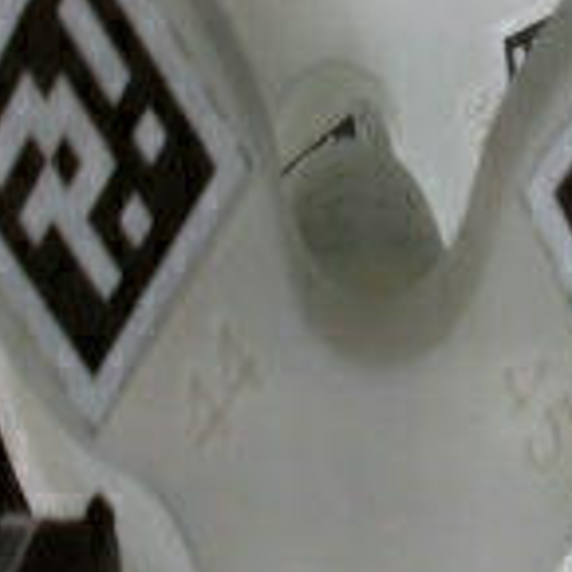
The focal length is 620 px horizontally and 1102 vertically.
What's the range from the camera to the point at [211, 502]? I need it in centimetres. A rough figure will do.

7 cm

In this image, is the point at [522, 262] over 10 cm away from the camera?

no

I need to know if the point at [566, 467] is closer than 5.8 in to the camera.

yes

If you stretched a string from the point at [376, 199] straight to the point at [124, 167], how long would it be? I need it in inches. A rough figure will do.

2 in

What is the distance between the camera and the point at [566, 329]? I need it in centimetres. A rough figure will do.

7 cm

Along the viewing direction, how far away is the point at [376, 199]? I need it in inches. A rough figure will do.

4 in

